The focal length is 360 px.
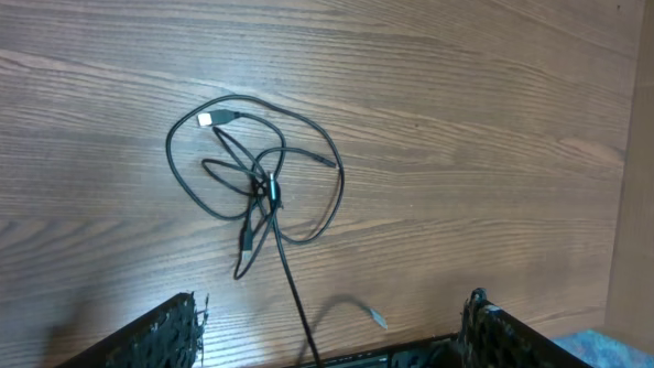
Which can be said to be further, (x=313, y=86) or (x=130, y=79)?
(x=313, y=86)

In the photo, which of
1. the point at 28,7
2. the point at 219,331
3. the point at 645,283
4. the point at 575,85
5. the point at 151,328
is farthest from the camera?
the point at 645,283

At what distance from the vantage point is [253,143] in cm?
44.7

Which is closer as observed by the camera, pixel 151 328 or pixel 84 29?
pixel 151 328

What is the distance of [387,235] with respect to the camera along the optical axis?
0.545m

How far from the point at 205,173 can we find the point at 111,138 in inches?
3.99

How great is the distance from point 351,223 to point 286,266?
111 mm

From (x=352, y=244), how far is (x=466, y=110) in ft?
0.968

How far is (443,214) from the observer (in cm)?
58.9

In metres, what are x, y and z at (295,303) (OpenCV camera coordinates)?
(-0.043, 0.164, 0.490)

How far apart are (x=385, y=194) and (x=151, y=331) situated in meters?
0.481

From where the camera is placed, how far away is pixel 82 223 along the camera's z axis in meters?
0.377

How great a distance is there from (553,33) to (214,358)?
0.800 m

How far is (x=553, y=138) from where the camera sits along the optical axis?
0.697 m

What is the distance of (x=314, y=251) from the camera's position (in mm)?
496

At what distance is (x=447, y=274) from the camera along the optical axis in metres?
0.607

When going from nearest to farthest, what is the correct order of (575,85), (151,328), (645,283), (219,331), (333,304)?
(151,328) < (219,331) < (333,304) < (575,85) < (645,283)

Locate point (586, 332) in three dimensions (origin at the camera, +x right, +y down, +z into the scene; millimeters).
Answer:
(652, 372, 869)

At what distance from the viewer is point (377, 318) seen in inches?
21.70

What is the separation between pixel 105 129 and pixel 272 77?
194 millimetres

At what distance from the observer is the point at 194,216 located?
0.424 m

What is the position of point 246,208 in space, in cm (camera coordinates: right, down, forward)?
(-10.1, 3.1, 45.0)

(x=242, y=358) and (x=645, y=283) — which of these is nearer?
(x=242, y=358)
